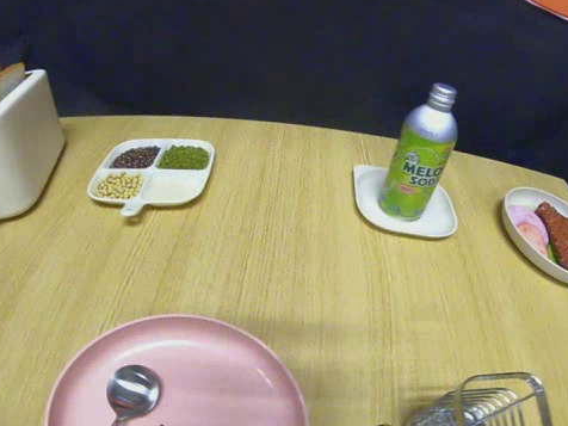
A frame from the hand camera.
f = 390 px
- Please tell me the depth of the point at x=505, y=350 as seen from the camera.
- 335 mm
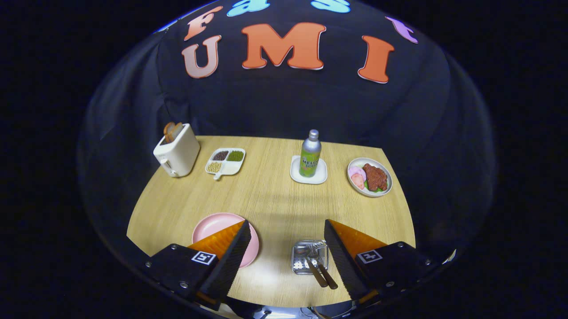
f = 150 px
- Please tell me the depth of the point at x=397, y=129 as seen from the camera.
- 573 mm
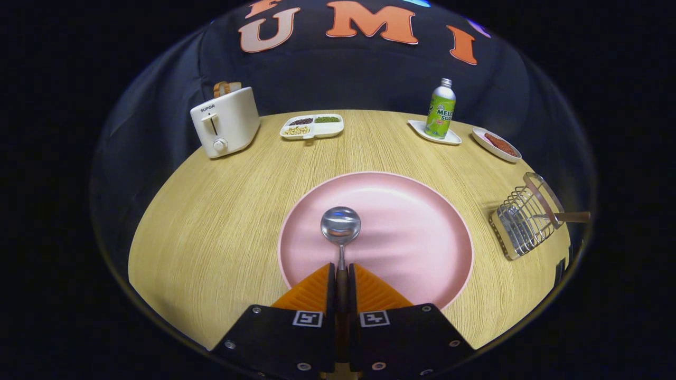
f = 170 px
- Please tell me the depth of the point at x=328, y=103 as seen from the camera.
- 581 mm
